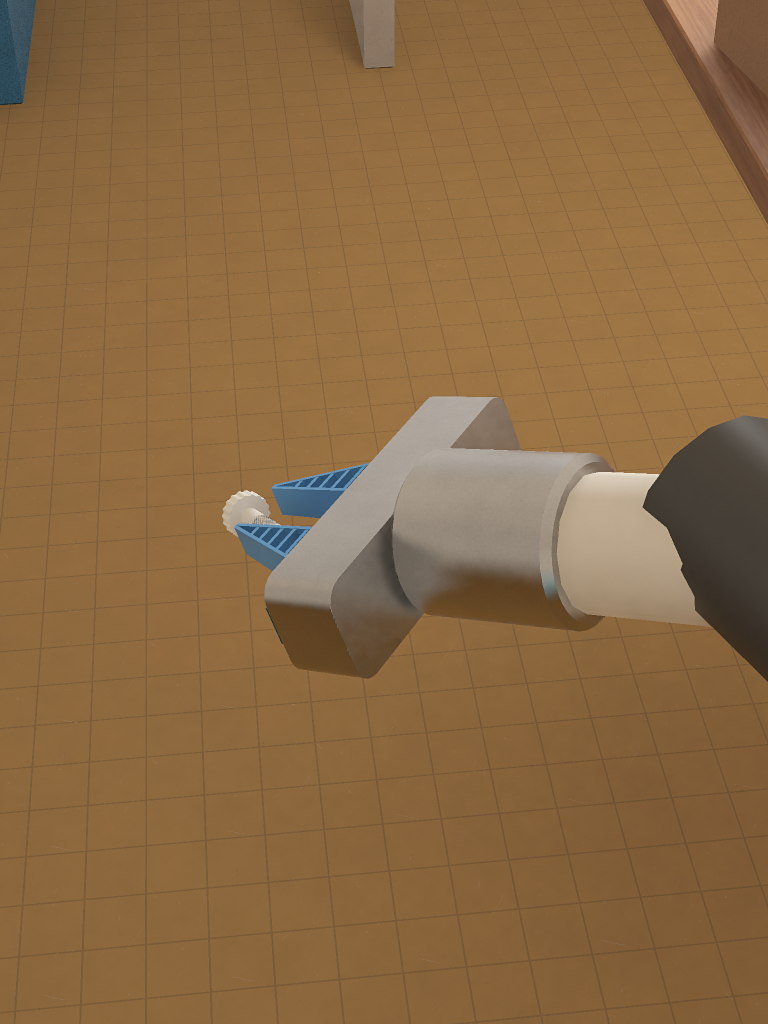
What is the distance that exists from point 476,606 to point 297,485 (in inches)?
4.63

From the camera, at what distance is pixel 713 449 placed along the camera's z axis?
54.7 centimetres

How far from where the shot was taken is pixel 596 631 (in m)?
1.761

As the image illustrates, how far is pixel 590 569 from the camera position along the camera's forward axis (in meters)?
0.568

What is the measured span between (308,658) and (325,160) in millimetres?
2034

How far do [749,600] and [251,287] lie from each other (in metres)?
1.817

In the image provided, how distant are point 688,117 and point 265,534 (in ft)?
7.067

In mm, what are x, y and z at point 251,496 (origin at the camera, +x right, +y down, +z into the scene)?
(-54, -6, 688)

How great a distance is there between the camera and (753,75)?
124.7cm

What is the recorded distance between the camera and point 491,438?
0.662m

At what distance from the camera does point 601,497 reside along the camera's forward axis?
22.47 inches

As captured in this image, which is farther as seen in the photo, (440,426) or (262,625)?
(262,625)

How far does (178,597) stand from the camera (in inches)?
71.21

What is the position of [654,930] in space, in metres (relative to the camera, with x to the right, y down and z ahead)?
(0.236, 0.365, 1.472)

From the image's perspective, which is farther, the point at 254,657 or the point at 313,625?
the point at 254,657

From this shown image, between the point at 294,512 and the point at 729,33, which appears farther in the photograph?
the point at 729,33

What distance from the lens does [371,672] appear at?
0.607 meters

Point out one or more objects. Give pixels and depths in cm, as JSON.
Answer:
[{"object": "bolt", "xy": [246, 511], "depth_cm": 68.7}]
